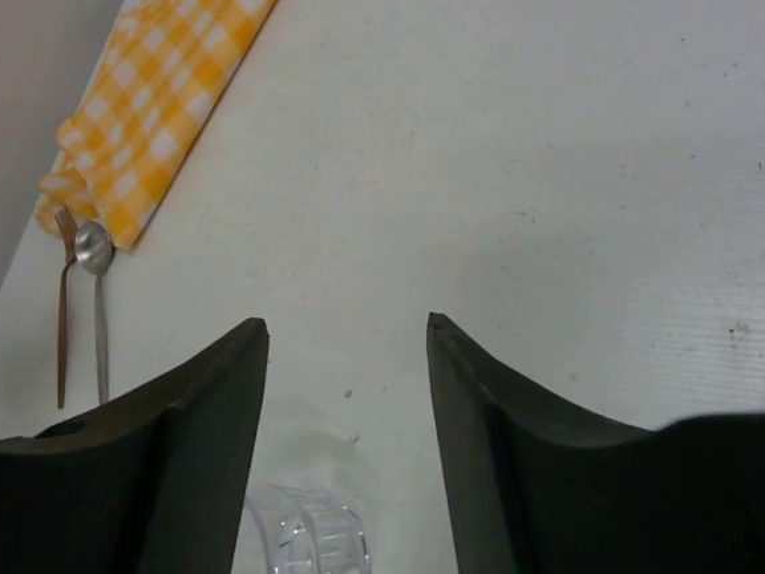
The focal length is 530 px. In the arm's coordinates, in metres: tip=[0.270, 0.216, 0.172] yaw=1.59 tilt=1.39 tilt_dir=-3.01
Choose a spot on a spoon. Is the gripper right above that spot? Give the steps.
Spoon: pixel (94, 251)
Where the gripper would land: (513, 413)
Offset right in the image ≈ -0.373 m
Offset up in the image ≈ 0.188 m
Image right, in the arm's axes = (cos(yaw), sin(yaw)) = (cos(1.59), sin(1.59)) = (-0.019, 1.000)
Image up, in the arm's axes = (-sin(yaw), cos(yaw)) = (-1.000, -0.019)
Move = offset right * image right + offset up * image up = -0.373 * (-0.019, 1.000) + 0.188 * (-1.000, -0.019) = (-0.181, -0.377) m
Goal = tip + move = (0.270, 0.216) + (-0.181, -0.377) = (0.089, -0.161) m
Length of the move = sqrt((-0.181)^2 + (-0.377)^2) = 0.418 m
Lined up (within 0.02 m)? 0.418 >= 0.02, so no
